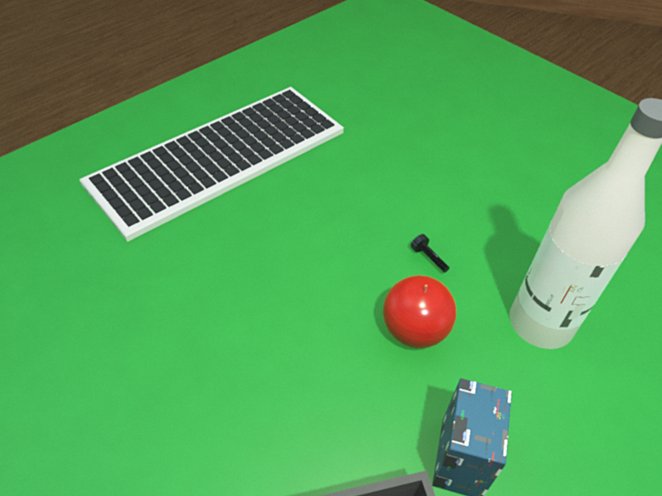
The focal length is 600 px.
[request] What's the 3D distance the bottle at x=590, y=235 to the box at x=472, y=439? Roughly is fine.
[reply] 211 millimeters.
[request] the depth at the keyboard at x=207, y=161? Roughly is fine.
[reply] 835 millimeters.
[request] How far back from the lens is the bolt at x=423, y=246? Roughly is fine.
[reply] 750 millimeters.
